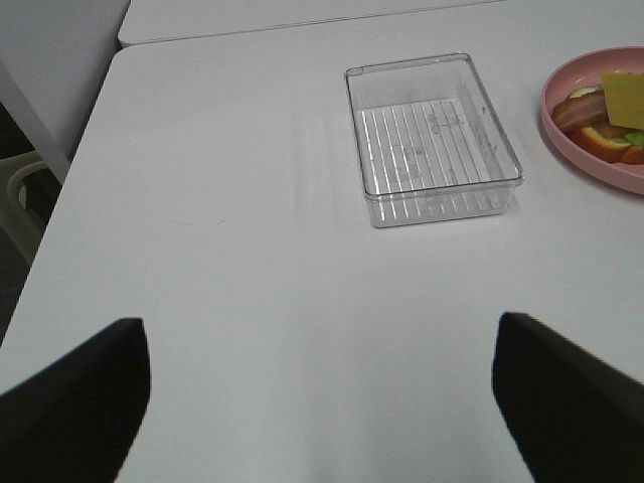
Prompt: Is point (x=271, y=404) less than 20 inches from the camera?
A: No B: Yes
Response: B

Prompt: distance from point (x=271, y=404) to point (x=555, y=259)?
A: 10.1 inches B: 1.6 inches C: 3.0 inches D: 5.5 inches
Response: A

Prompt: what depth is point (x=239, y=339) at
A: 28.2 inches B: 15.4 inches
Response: B

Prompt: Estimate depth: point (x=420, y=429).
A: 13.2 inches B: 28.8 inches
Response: A

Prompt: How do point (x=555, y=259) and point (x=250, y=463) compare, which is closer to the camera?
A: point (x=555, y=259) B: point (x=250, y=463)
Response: B

